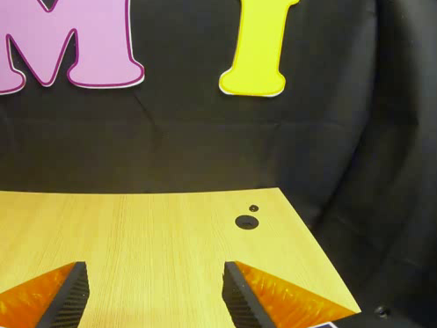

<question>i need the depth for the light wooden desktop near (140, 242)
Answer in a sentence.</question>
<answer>The light wooden desktop near (140, 242) sits about 21.9 in away.</answer>
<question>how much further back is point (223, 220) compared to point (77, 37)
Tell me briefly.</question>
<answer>Approximately 9.4 in.</answer>
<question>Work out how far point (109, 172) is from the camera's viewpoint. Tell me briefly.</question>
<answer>About 25.6 in.</answer>
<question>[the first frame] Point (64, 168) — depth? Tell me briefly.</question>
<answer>Around 24.0 in.</answer>
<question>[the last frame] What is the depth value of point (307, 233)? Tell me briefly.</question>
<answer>About 26.2 in from the camera.</answer>
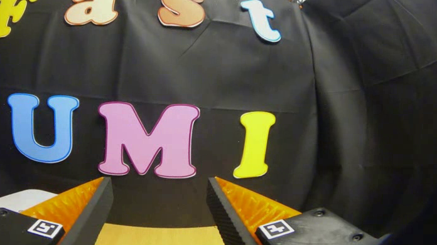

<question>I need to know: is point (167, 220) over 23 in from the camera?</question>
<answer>yes</answer>
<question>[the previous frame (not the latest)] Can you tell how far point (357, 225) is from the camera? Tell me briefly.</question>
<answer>33.2 in.</answer>
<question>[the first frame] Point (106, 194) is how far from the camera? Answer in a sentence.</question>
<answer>It's roughly 27.4 in from the lens.</answer>
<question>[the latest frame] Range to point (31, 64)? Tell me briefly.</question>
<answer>Depth: 18.8 in.</answer>
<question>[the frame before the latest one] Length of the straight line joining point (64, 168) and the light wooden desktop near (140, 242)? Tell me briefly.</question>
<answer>approx 11.1 in</answer>
